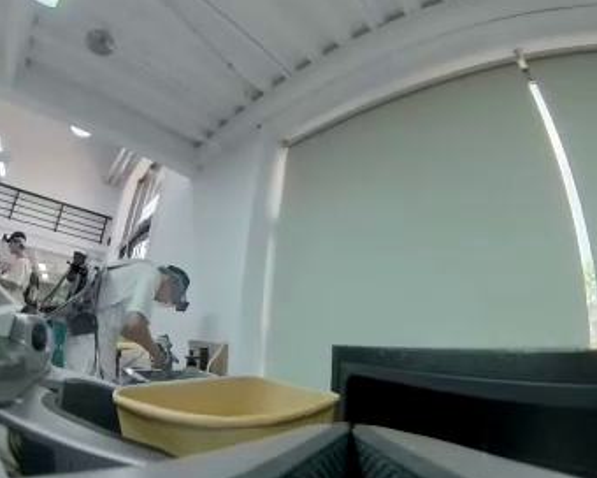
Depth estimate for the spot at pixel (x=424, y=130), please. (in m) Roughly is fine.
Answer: 1.3 m
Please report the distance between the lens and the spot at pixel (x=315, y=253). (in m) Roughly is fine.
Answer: 1.6 m
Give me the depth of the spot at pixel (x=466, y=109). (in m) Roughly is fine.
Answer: 1.2 m
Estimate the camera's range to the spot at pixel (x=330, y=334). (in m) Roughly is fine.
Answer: 1.3 m
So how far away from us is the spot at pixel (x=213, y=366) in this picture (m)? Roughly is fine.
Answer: 1.6 m
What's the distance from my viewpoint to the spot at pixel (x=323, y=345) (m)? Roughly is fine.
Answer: 1.4 m
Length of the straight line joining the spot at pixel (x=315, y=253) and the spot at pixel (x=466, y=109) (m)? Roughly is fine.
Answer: 1.2 m
